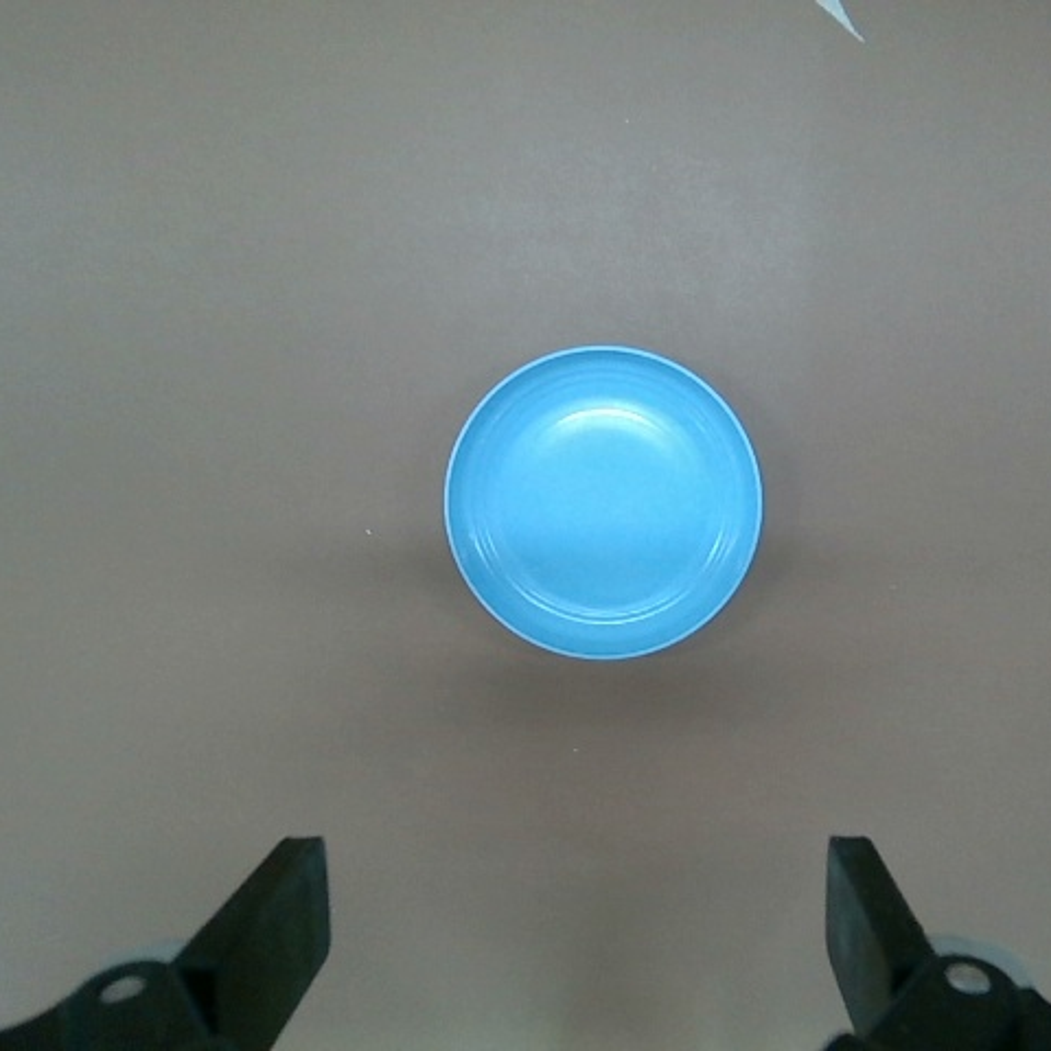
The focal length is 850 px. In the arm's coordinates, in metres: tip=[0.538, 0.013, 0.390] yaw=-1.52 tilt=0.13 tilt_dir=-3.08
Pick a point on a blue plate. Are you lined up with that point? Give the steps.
Blue plate: pixel (605, 482)
Where the gripper would land: (615, 499)
Error right in the image: about -0.006 m
Error up in the image: about 0.010 m
Image right, in the arm's axes = (cos(yaw), sin(yaw)) = (cos(-1.52), sin(-1.52)) = (0.051, -0.999)
Image up, in the arm's axes = (-sin(yaw), cos(yaw)) = (0.999, 0.051)
Move = error right * image right + error up * image up = -0.006 * (0.051, -0.999) + 0.010 * (0.999, 0.051) = (0.010, 0.007) m
Target = tip + move = (0.538, 0.013) + (0.010, 0.007) = (0.548, 0.020) m
Distance to move = sqrt(0.010^2 + 0.007^2) = 0.012 m
Lined up (within 0.02 m)? 0.012 < 0.02, so yes
